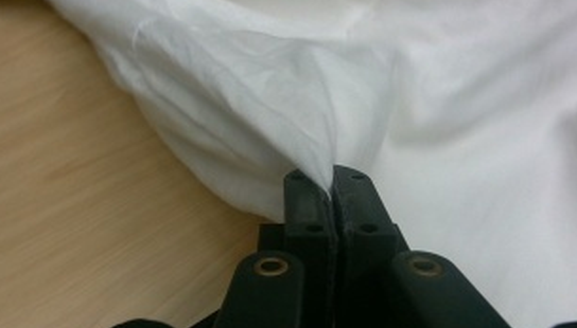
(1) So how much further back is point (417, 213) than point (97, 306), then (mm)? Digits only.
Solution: 34
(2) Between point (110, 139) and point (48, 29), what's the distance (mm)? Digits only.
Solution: 134
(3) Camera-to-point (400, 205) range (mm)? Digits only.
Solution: 227
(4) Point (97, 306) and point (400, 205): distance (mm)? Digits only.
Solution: 164
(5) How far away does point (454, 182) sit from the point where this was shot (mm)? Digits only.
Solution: 240
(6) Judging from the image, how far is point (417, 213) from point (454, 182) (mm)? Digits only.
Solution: 34
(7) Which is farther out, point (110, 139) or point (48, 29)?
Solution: point (48, 29)
